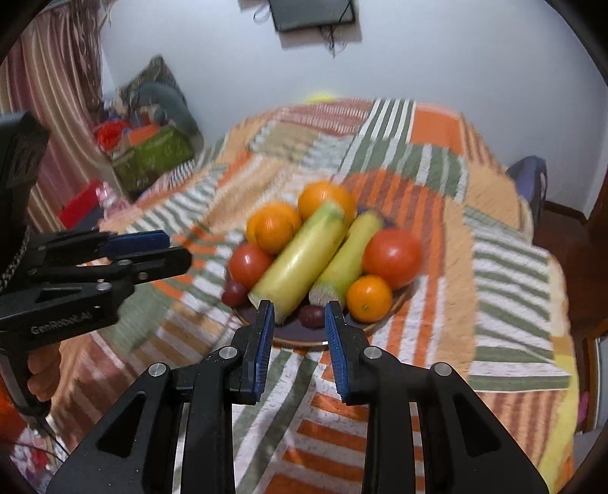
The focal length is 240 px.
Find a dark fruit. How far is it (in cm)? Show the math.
Location: (235, 292)
Edge pixels: (231, 307), (239, 282)
Apparent size = sqrt((239 - 231)^2 + (307 - 282)^2) = 26 px
Physical size: about 2.4 cm
Depth = focal length * physical size / apparent size = 240 * 2.4 / 26 = 22.2 cm
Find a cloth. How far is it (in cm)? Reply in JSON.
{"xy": [486, 307], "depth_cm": 15.3}
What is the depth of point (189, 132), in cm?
132.6
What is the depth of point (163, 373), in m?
0.061
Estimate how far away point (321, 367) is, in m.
0.166
